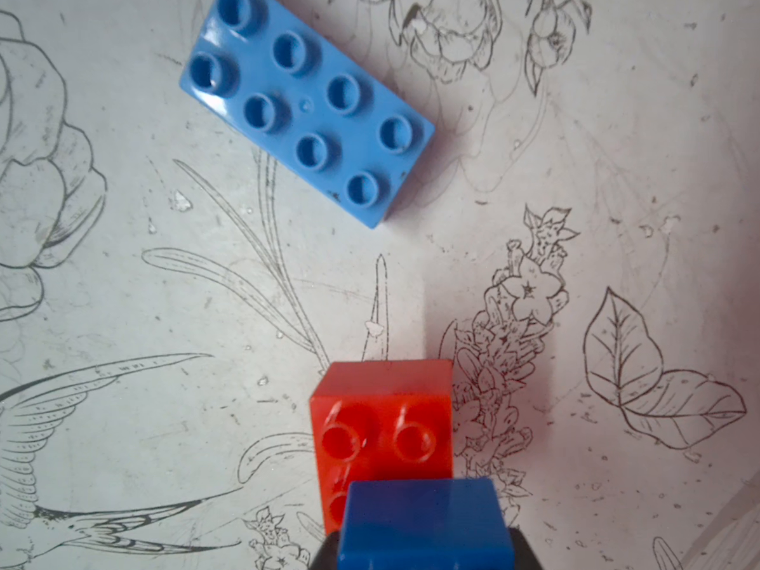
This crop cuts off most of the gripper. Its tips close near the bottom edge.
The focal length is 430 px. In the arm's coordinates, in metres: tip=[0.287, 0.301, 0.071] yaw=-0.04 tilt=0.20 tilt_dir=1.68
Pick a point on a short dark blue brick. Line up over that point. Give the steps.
Short dark blue brick: at (420, 535)
Spot straight below the gripper: (425, 557)
Gap right in the picture ≈ -0.001 m
Gap up in the picture ≈ 0.015 m
Picture right, in the arm's axes = (cos(yaw), sin(yaw)) = (cos(-0.04), sin(-0.04)) = (0.999, -0.040)
Picture up, in the arm's axes = (-sin(yaw), cos(yaw)) = (0.040, 0.999)
Move = gap right * picture right + gap up * picture up = -0.001 * (0.999, -0.040) + 0.015 * (0.040, 0.999) = (0.000, 0.015) m
Target = tip + move = (0.287, 0.301) + (0.000, 0.015) = (0.287, 0.316) m
Distance to move = sqrt(0.000^2 + 0.015^2) = 0.015 m
Lined up before moving (within 0.02 m)? 0.015 < 0.02, so yes
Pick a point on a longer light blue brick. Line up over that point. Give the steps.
Longer light blue brick: at (304, 99)
Spot straight below the gripper: (425, 557)
Gap right in the picture ≈ -0.035 m
Gap up in the picture ≈ 0.095 m
Picture right, in the arm's axes = (cos(yaw), sin(yaw)) = (cos(-0.04), sin(-0.04)) = (0.999, -0.040)
Picture up, in the arm's axes = (-sin(yaw), cos(yaw)) = (0.040, 0.999)
Move = gap right * picture right + gap up * picture up = -0.035 * (0.999, -0.040) + 0.095 * (0.040, 0.999) = (-0.031, 0.096) m
Target = tip + move = (0.287, 0.301) + (-0.031, 0.096) = (0.256, 0.397) m
Distance to move = sqrt((-0.031)^2 + 0.096^2) = 0.101 m
Lined up before moving (within 0.02 m)? 0.101 >= 0.02, so no
